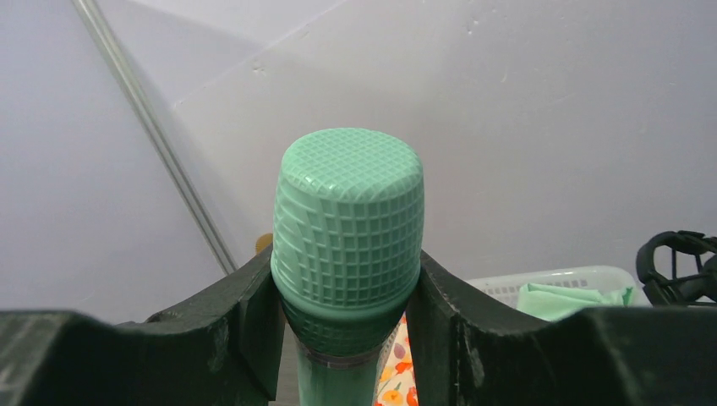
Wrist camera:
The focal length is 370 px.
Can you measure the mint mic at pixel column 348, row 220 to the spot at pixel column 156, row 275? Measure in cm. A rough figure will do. 89cm
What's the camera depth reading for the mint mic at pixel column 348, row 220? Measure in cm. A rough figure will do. 8cm
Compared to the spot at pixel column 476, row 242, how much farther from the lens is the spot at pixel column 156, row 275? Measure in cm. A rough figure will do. 19cm
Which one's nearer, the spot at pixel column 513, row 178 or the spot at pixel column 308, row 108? the spot at pixel column 513, row 178
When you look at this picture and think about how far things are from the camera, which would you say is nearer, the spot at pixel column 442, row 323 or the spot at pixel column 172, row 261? the spot at pixel column 442, row 323
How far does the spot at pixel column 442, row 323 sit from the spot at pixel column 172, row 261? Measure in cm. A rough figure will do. 92cm
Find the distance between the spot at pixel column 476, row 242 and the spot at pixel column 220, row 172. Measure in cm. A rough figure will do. 60cm
